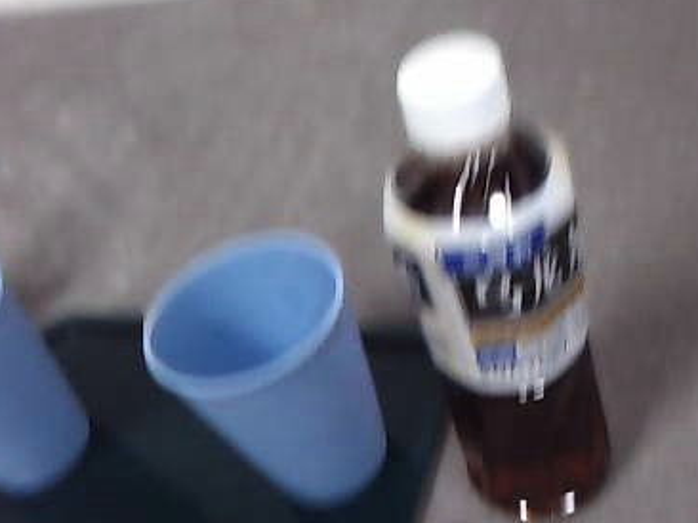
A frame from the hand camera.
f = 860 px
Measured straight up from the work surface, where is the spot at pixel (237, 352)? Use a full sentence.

The spot at pixel (237, 352) is 6.3 cm above the work surface.

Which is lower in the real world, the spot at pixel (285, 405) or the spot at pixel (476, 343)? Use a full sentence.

Of the spot at pixel (285, 405) and the spot at pixel (476, 343), the spot at pixel (285, 405) is lower.

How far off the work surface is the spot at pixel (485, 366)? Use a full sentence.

The spot at pixel (485, 366) is 11.1 cm above the work surface.

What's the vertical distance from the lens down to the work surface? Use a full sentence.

The camera is 33.6 cm above the work surface.

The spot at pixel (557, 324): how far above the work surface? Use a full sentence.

The spot at pixel (557, 324) is 12.0 cm above the work surface.

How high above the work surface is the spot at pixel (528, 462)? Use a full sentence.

Measured up from the work surface, the spot at pixel (528, 462) is at 4.5 cm.

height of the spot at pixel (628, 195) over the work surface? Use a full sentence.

The spot at pixel (628, 195) is 0.0 cm above the work surface.

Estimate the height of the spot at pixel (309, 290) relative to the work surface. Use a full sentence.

Relative to the work surface, the height of the spot at pixel (309, 290) is 8.5 cm.

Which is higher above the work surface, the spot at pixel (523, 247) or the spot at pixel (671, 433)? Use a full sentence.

The one that's higher is the spot at pixel (523, 247).

